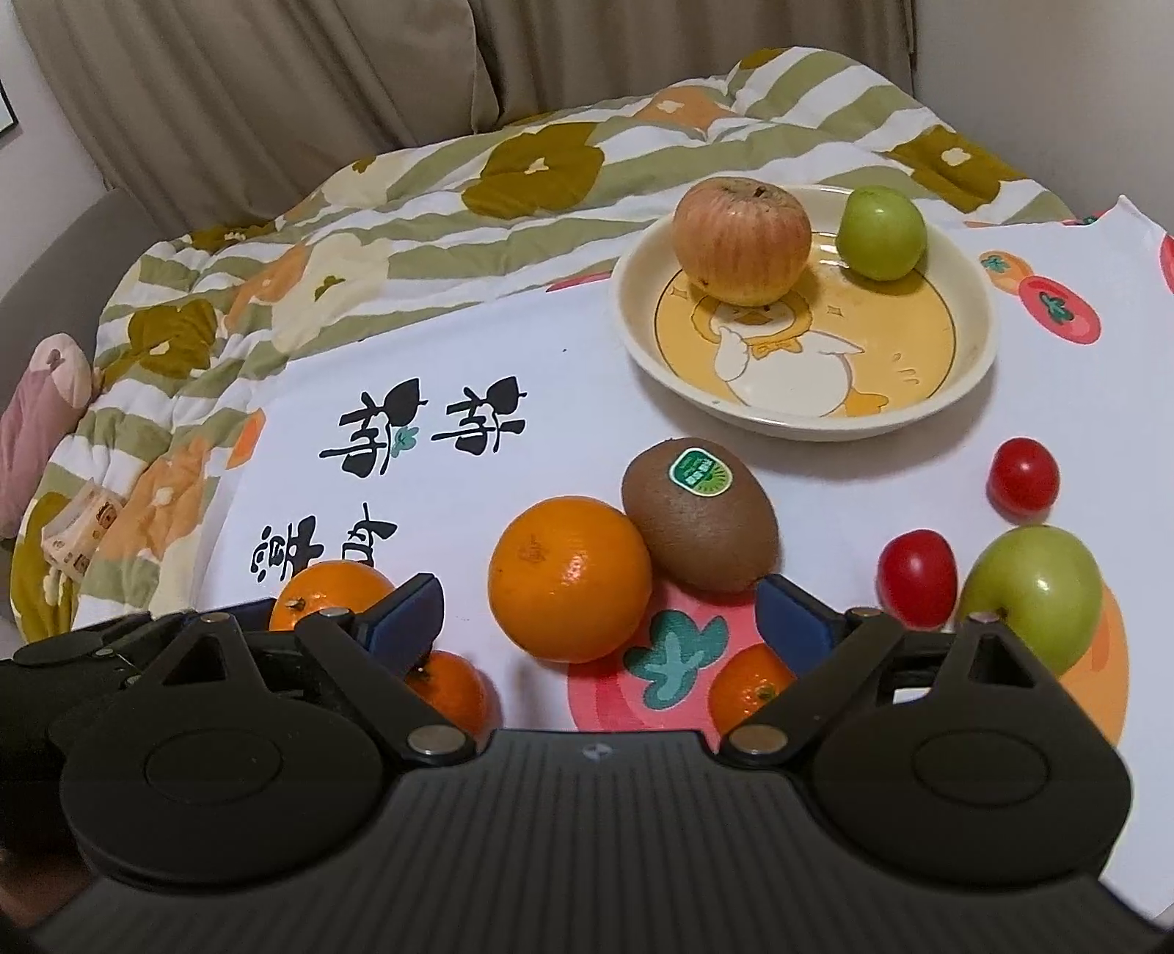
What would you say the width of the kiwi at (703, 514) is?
About 4.6 centimetres.
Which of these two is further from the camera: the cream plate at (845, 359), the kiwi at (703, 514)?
The cream plate.
